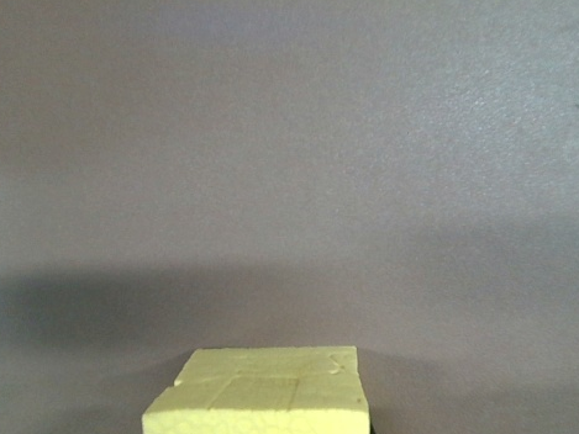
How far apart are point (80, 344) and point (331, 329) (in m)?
0.098

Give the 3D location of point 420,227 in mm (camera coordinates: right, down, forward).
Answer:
(47, 4, 169)

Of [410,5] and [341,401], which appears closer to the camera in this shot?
[341,401]

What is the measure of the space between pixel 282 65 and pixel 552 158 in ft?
0.328

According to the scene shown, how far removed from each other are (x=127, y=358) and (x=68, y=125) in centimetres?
9.1

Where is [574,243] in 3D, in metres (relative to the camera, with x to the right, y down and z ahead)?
(0.100, 0.009, 0.164)

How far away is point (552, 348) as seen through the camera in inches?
6.52

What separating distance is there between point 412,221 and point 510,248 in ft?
0.117

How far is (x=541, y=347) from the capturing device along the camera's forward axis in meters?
0.166

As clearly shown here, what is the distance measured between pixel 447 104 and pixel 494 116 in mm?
17

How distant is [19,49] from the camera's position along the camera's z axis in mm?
184

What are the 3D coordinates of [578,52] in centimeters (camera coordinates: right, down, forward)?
(9.8, -5.6, 16.3)

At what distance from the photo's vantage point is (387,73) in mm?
169

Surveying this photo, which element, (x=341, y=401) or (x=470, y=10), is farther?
(x=470, y=10)

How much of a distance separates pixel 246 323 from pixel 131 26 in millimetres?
117

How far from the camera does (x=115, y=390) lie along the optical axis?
183 mm

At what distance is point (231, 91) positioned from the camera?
0.175 meters

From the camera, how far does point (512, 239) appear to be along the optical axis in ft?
0.546

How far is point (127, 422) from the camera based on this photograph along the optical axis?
0.183 meters

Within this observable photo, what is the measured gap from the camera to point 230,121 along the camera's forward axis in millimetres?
175

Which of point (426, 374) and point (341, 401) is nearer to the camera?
point (341, 401)
